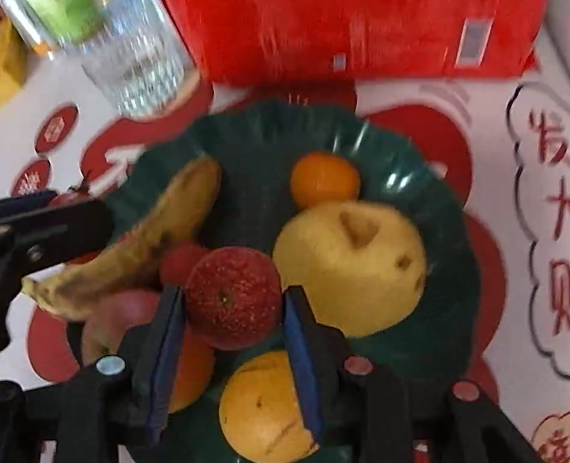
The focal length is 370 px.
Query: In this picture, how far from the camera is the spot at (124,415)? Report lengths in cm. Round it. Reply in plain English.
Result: Estimated at 7 cm.
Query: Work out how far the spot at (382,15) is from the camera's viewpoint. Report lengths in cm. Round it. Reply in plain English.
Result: I'd estimate 19 cm.
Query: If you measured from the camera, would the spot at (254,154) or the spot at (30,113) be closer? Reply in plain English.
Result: It looks like the spot at (254,154) is nearer.
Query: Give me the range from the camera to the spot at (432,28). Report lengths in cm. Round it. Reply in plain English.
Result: 20 cm or so.
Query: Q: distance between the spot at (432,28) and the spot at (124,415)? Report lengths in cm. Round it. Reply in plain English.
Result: About 25 cm apart.
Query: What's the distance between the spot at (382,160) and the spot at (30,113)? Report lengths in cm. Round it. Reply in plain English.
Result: Roughly 37 cm in a straight line.
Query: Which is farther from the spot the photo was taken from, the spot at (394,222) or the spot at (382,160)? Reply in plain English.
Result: The spot at (382,160) is farther.
